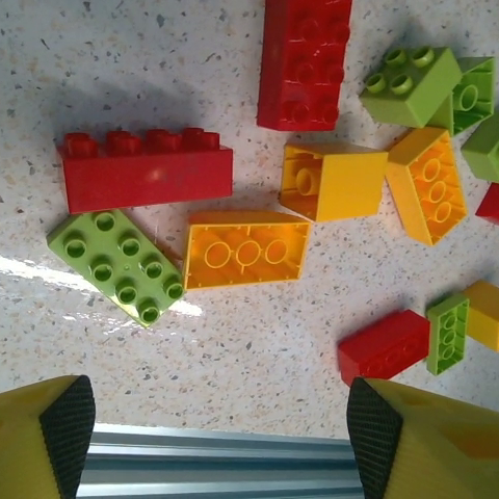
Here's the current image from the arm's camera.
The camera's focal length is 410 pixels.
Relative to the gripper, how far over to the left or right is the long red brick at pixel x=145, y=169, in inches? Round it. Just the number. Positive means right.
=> -1
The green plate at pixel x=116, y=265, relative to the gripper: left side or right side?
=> left
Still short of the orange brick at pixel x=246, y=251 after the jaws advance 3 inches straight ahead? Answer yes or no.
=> Yes.
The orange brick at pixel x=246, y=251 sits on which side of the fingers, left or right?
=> right
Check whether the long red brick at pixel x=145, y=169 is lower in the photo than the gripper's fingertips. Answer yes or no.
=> No.
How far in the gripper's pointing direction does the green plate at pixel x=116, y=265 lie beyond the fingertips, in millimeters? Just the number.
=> 87
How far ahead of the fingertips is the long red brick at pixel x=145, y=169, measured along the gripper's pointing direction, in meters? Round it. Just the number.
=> 0.07
